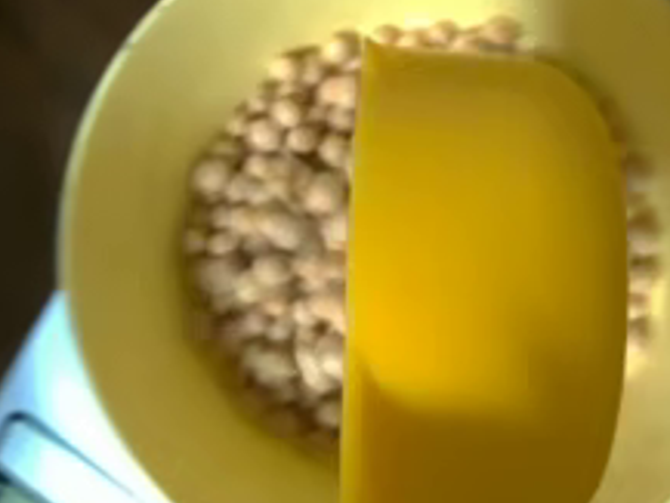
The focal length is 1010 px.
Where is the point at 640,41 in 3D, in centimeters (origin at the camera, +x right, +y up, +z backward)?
(5.0, 3.4, -16.7)

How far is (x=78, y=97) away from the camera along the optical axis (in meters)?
0.266

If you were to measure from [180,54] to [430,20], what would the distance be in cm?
5.0

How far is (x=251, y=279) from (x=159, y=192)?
25mm

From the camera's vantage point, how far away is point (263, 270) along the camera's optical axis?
0.199 metres

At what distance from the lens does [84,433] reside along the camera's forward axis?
0.244 m

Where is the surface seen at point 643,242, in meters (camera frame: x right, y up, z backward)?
(0.058, 0.002, -0.188)

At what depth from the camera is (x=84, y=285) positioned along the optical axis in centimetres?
18.0

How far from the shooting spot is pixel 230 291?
201 mm

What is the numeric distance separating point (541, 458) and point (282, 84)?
12.1 cm

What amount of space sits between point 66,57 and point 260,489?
0.447 ft

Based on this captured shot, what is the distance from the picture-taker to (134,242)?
19.0 centimetres

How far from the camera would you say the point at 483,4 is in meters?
0.188

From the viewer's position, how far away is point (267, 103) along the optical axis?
0.203 metres

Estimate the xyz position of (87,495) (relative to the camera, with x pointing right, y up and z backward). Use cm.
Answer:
(-6.2, -6.1, -24.7)

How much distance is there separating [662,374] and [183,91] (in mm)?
101

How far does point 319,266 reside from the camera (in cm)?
19.9

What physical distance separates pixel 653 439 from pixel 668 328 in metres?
0.022
